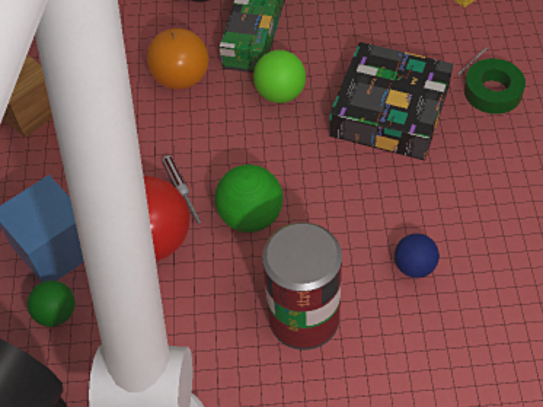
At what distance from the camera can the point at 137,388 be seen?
2.077 ft

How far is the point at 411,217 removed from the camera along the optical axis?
88.6 cm

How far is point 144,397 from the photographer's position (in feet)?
2.082

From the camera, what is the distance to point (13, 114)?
36.85 inches

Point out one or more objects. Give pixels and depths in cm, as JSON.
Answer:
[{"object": "ball", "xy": [51, 303], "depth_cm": 80.6}]

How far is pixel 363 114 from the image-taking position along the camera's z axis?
0.914m

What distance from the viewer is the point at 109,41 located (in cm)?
46.9

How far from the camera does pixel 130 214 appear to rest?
538 mm

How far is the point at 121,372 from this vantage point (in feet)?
2.048
